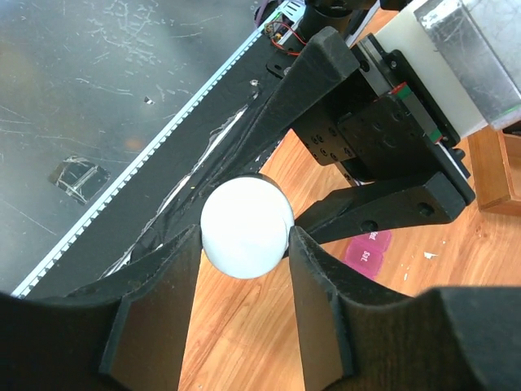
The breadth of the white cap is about 0.041 meters.
